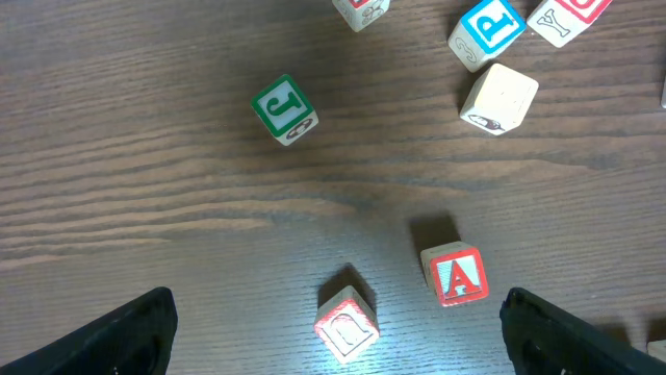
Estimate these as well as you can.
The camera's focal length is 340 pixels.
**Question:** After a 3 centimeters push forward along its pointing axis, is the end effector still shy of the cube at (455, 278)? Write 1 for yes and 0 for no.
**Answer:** 1

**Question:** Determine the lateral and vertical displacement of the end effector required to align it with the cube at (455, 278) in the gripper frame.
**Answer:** The gripper should go 72 millimeters right and 64 millimeters down.

